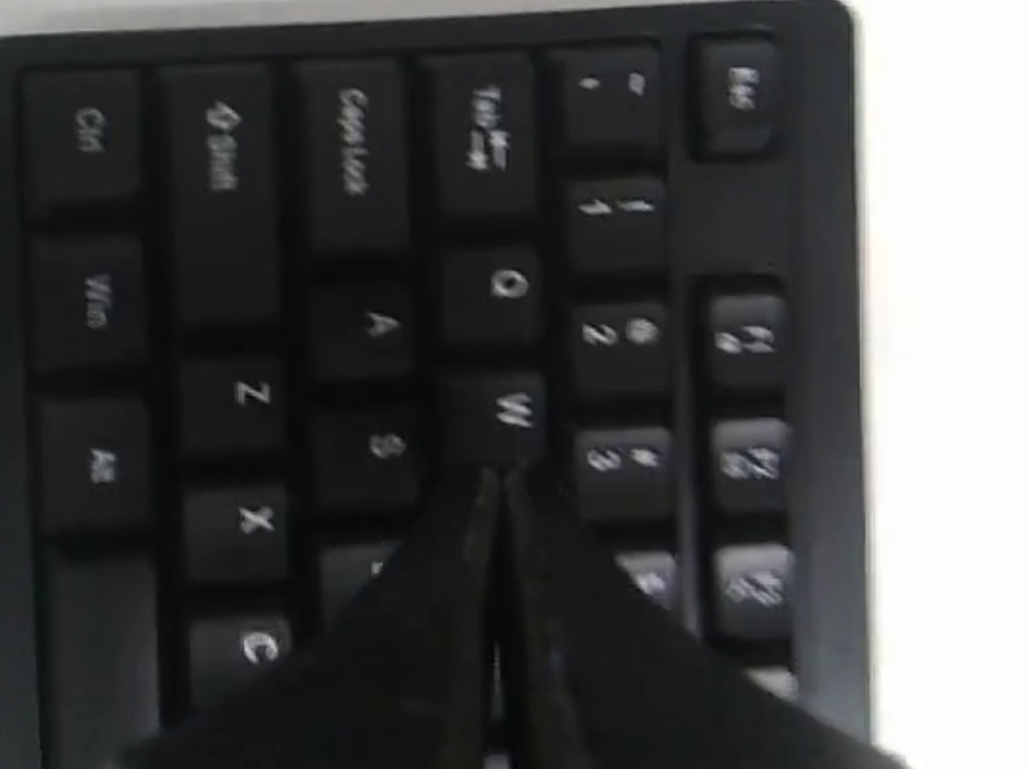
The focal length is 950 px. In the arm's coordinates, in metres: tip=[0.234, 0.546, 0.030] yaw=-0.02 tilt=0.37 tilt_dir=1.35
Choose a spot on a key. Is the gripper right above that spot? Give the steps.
Key: at (218, 106)
Where the gripper would land: (485, 546)
Offset right in the image ≈ -0.040 m
Offset up in the image ≈ 0.063 m
Image right, in the arm's axes = (cos(yaw), sin(yaw)) = (cos(-0.02), sin(-0.02)) = (1.000, -0.020)
Image up, in the arm's axes = (-sin(yaw), cos(yaw)) = (0.020, 1.000)
Move = offset right × image right + offset up × image up = -0.040 × (1.000, -0.020) + 0.063 × (0.020, 1.000) = (-0.039, 0.064) m
Target = tip + move = (0.234, 0.546) + (-0.039, 0.064) = (0.195, 0.610) m
Distance to move = √((-0.039)² + 0.064²) = 0.075 m
Lined up (within 0.02 m)? 0.075 ≥ 0.02, so no
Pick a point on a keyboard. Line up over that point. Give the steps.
Keyboard: at (262, 279)
Where the gripper would land: (485, 546)
Offset right in the image ≈ -0.034 m
Offset up in the image ≈ 0.038 m
Image right, in the arm's axes = (cos(yaw), sin(yaw)) = (cos(-0.02), sin(-0.02)) = (1.000, -0.020)
Image up, in the arm's axes = (-sin(yaw), cos(yaw)) = (0.020, 1.000)
Move = offset right × image right + offset up × image up = -0.034 × (1.000, -0.020) + 0.038 × (0.020, 1.000) = (-0.033, 0.039) m
Target = tip + move = (0.234, 0.546) + (-0.033, 0.039) = (0.201, 0.585) m
Distance to move = √((-0.033)² + 0.039²) = 0.051 m
Already lined up (within 0.02 m)? 0.051 ≥ 0.02, so no
